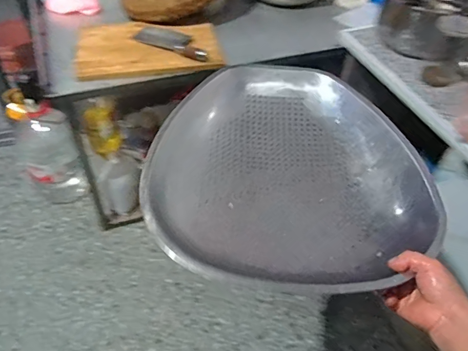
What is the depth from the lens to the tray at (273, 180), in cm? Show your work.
Edges: (139, 197), (442, 199)
Actual span across the view ≈ 46.6 cm
Span in pixels = √((442 − 139)² + (199 − 197)²) = 303 px
Focal length ≈ 400 px
Depth = focal length × actual span ÷ span in pixels = 400 × 46.6 ÷ 303 = 61.5 cm
